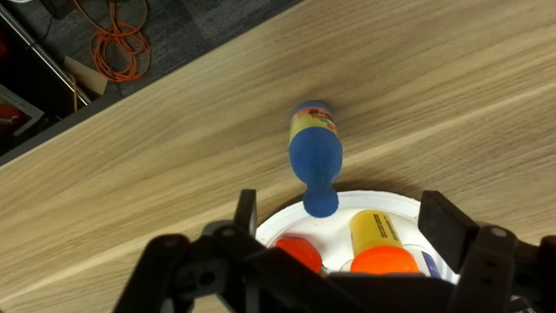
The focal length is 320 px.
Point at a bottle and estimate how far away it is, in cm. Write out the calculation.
Pixel: (316, 152)
Opposite edges: (290, 163), (342, 155)
Size in the image = √((342 − 290)² + (163 − 155)²) = 53 px
Actual size ≈ 3.1 cm
Depth = focal length × actual size ÷ size in the image = 320 × 3.1 ÷ 53 = 18.7 cm
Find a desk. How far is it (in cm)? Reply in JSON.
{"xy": [174, 170], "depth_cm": 27.6}
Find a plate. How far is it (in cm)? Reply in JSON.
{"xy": [377, 198], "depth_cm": 25.6}
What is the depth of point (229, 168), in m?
0.273
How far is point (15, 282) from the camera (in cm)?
35.7
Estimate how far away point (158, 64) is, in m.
1.321
